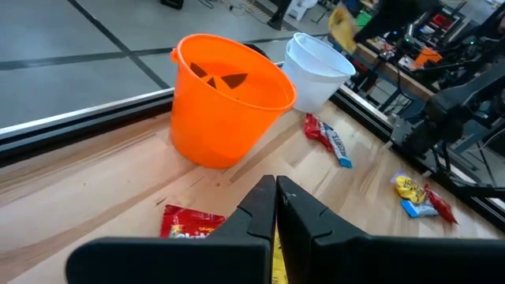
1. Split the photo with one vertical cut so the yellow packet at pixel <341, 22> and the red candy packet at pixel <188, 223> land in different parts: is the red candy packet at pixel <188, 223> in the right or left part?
left
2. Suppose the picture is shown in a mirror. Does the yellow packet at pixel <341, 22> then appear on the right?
no
